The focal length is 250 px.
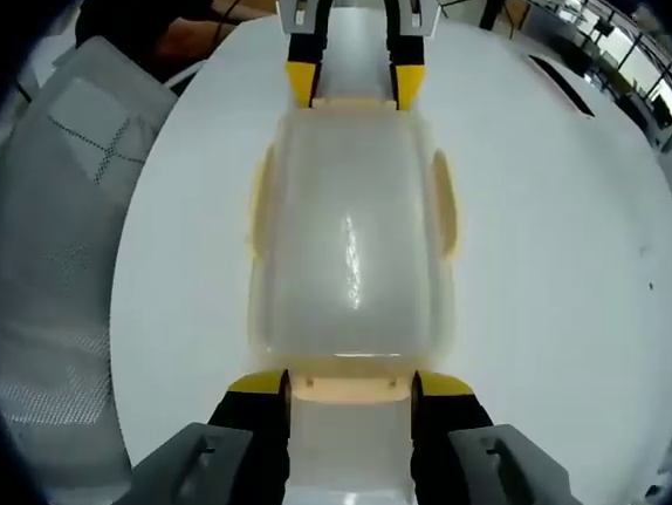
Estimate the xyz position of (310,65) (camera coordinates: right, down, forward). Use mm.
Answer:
(-18, -125, 130)

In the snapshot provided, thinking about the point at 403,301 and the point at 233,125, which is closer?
the point at 403,301

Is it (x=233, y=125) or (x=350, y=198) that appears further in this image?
(x=233, y=125)

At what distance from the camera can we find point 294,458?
0.342 feet

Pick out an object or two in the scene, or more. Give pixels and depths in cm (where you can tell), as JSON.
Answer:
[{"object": "chair", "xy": [50, 213]}, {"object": "table", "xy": [548, 248], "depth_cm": 13.2}, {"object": "container", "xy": [349, 237], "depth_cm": 14.0}]

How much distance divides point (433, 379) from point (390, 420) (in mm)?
43

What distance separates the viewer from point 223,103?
19.1 centimetres

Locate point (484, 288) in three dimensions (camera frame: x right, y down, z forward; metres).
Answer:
(0.088, 0.021, 0.127)

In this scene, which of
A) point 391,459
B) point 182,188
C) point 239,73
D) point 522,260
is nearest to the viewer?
point 391,459

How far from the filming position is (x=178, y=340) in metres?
0.128

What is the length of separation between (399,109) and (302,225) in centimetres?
11.1

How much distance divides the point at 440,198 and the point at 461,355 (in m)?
0.096

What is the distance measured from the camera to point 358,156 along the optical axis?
0.158 metres

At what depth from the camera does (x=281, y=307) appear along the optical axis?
13.1cm

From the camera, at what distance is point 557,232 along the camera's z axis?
13.5cm

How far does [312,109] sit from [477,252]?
0.155 m

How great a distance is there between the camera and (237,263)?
0.462 feet

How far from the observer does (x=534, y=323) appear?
4.64 inches
